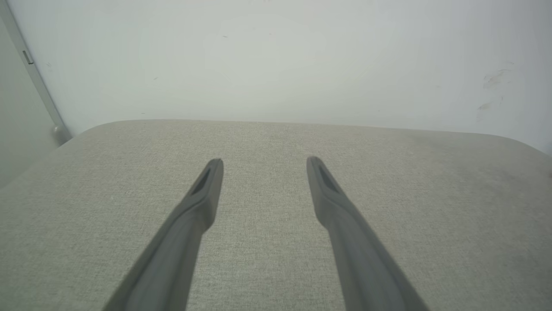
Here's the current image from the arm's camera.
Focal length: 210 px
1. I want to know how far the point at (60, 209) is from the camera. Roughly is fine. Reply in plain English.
In this image, the depth of the point at (60, 209) is roughly 25 cm.
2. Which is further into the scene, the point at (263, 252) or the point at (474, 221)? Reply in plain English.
Of the point at (263, 252) and the point at (474, 221), the one sitting further away is the point at (474, 221).
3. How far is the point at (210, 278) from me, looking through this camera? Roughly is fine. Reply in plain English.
The camera is separated from the point at (210, 278) by 20 cm.
